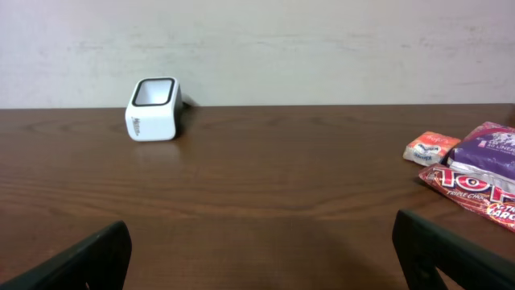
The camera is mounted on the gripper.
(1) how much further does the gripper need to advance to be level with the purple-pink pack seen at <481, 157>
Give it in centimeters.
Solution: about 22.2 centimeters
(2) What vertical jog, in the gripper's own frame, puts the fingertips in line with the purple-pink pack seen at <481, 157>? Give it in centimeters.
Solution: down: 8.1 centimeters
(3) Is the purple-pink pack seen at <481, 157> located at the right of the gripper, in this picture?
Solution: yes
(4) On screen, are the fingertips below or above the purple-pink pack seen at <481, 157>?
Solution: below
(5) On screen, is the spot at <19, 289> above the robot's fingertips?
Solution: no
